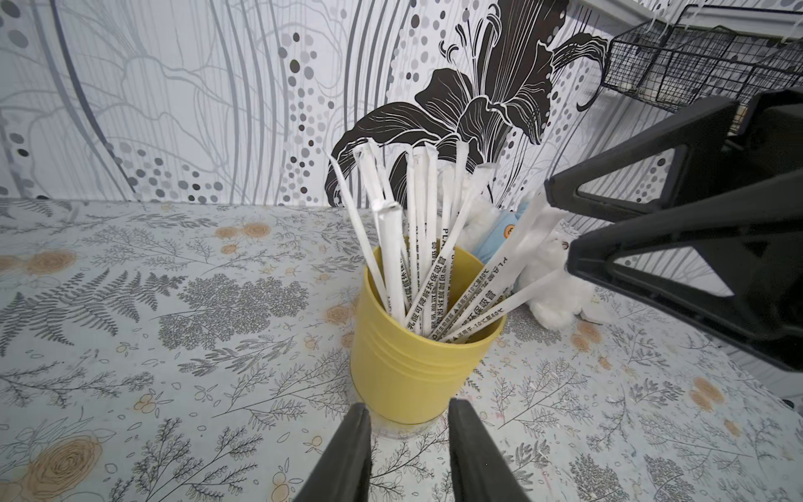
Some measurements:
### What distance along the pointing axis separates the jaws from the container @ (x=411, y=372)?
roughly 7.9 cm

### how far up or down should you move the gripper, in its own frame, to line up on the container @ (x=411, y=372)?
7.1 cm down

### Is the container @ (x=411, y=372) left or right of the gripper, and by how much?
0.3 cm right

